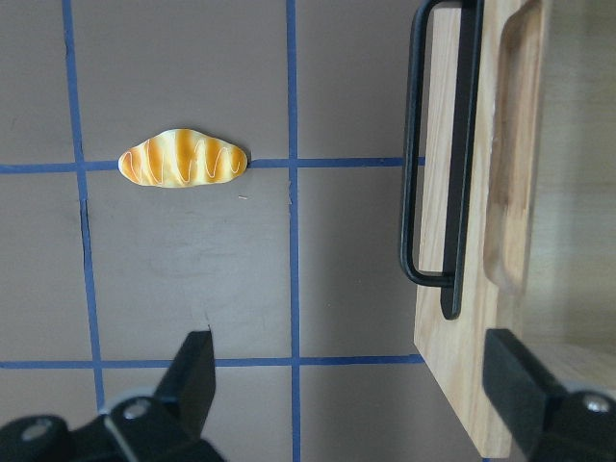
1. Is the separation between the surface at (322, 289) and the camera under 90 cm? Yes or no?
yes
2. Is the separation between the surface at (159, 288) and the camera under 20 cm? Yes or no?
no
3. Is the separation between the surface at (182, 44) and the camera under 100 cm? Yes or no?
yes
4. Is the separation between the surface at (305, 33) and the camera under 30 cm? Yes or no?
no
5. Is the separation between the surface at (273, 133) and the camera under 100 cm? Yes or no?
yes
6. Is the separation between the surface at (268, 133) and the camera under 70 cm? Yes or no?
yes
